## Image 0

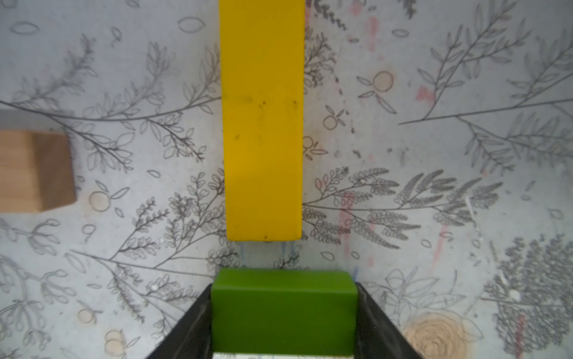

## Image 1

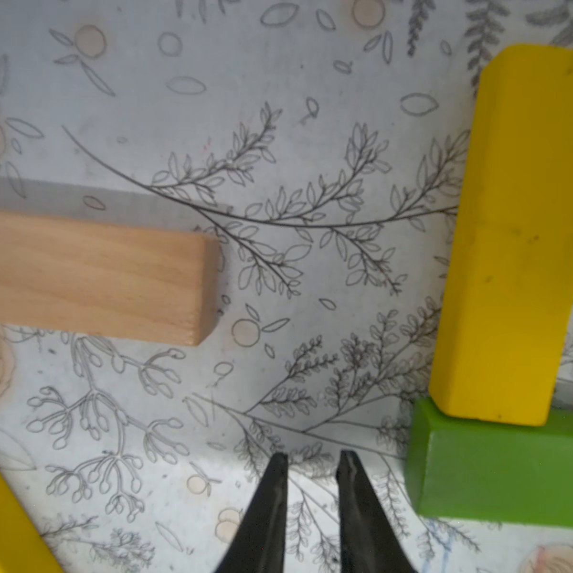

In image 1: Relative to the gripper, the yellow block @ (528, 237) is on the right.
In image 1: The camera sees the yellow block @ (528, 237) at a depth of 83mm.
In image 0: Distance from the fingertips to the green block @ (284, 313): 14mm.
